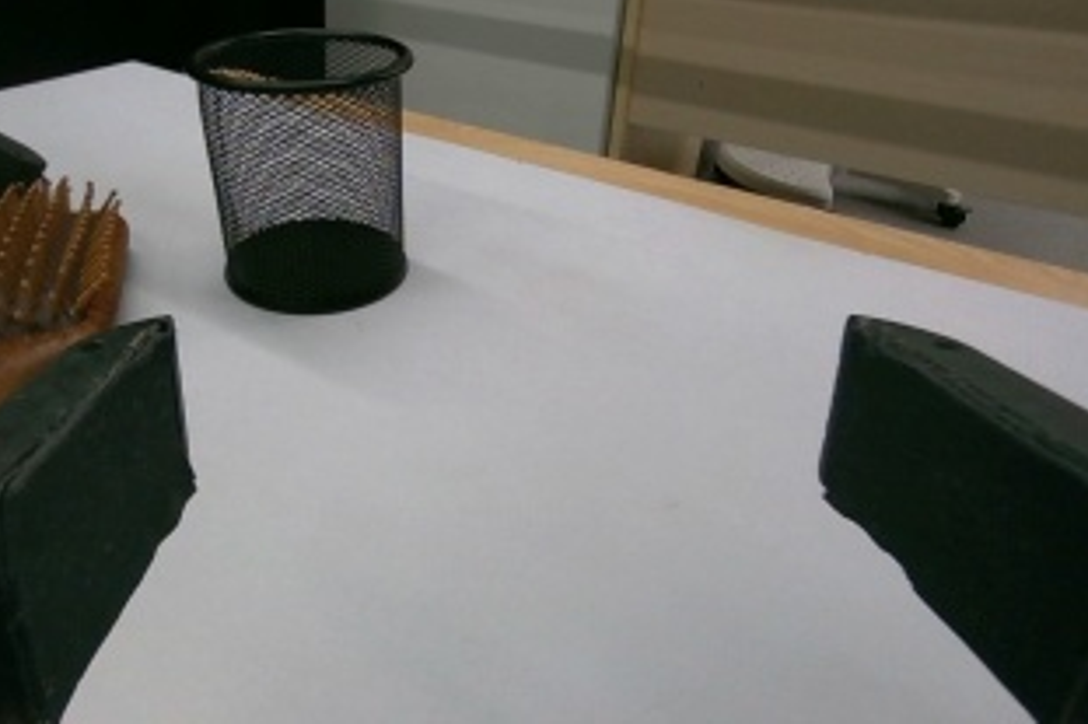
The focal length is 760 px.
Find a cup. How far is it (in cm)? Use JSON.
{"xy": [306, 176], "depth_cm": 29.1}
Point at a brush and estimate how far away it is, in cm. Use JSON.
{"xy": [5, 281], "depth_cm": 27.7}
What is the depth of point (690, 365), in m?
0.293
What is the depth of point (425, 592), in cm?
20.0
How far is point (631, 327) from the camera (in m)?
0.316
